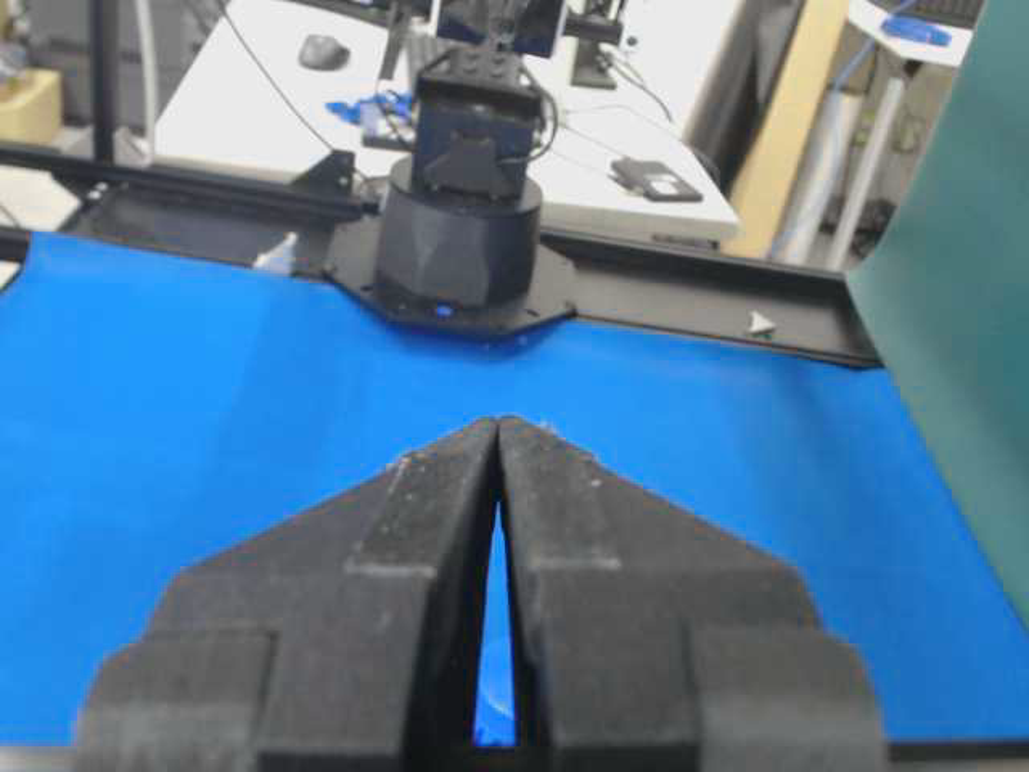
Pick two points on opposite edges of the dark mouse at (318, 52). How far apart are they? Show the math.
Real size ≈ 7.0 cm
Endpoints: (299, 49), (350, 57)
Apparent size = √((350 − 299)² + (57 − 49)²) = 52 px
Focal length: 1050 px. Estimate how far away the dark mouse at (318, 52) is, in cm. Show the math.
Distance = focal length × real size / apparent size = 1050 × 7.0 / 52 = 141.3 cm
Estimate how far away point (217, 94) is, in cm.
123.9
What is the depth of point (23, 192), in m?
0.943
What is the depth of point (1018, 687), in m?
0.541
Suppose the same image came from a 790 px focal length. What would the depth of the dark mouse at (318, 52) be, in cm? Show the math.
Distance = focal length × real size / apparent size = 790 × 7.0 / 52 = 106.3 cm
